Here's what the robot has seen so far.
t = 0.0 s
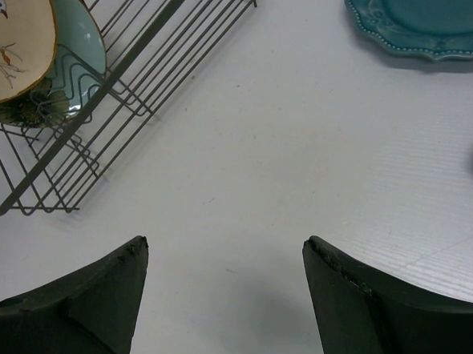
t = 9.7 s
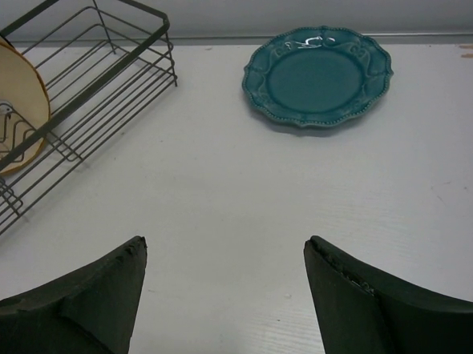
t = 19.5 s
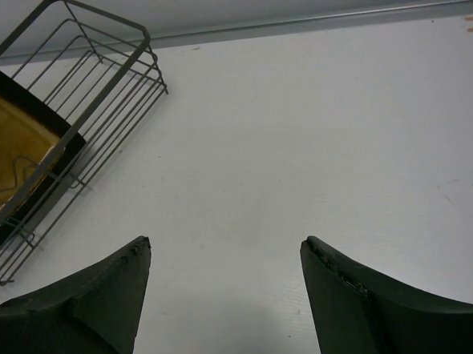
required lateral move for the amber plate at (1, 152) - left
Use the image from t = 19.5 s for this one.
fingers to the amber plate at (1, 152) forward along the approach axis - 23 cm
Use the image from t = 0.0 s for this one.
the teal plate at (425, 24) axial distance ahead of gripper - 23 cm
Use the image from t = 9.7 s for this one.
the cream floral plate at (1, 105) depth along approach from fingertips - 30 cm
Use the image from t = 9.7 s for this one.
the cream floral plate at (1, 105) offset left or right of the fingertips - 31 cm to the left
